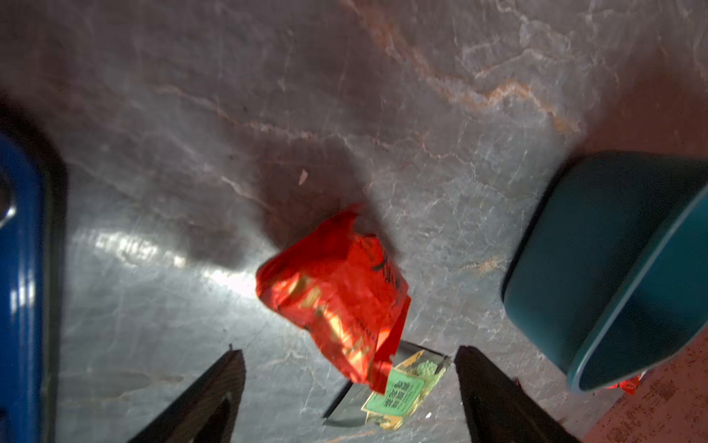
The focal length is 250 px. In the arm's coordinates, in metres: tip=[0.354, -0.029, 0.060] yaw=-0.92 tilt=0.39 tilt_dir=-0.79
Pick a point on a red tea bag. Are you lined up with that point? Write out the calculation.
Red tea bag: at (337, 292)
Going straight down, the gripper lands at: (346, 348)
Error right in the image ≈ -0.002 m
Error up in the image ≈ 0.024 m
Image right, in the arm's axes = (cos(yaw), sin(yaw)) = (cos(-0.92), sin(-0.92)) = (0.606, -0.796)
Image up, in the arm's axes = (-sin(yaw), cos(yaw)) = (0.796, 0.606)
Move = error right · image right + error up · image up = -0.002 · (0.606, -0.796) + 0.024 · (0.796, 0.606) = (0.018, 0.016) m
Goal = tip + move = (0.354, -0.029) + (0.018, 0.016) = (0.372, -0.013) m
Distance to move = √(0.018² + 0.016²) = 0.024 m
Lined up (within 0.02 m)? 0.024 ≥ 0.02, so no
